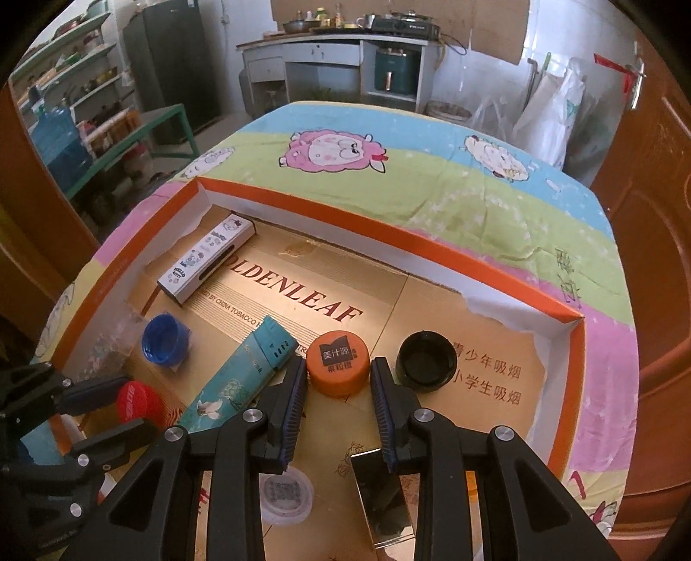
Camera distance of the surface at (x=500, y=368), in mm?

The depth is 124 mm.

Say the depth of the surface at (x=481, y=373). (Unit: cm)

Around 12.4 cm.

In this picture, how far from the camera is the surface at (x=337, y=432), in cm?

The depth is 11.3 cm.

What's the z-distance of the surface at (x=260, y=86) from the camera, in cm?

136.7 cm.

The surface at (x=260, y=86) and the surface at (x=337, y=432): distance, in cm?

Estimated: 204.9 cm.

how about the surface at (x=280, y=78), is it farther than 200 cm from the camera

No

